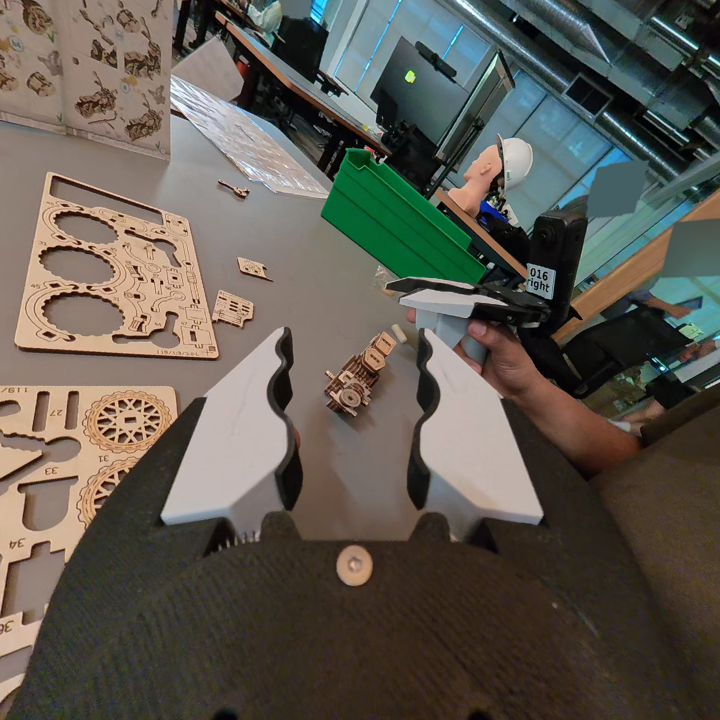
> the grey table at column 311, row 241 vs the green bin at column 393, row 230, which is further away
The green bin
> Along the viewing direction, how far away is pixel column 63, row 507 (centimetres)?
~11.6 centimetres
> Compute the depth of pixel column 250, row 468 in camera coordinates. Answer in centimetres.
~7.0 centimetres
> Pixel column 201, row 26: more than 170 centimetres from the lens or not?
Yes
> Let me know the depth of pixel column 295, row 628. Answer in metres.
~0.043 metres
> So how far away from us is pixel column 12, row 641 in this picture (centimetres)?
~9.1 centimetres
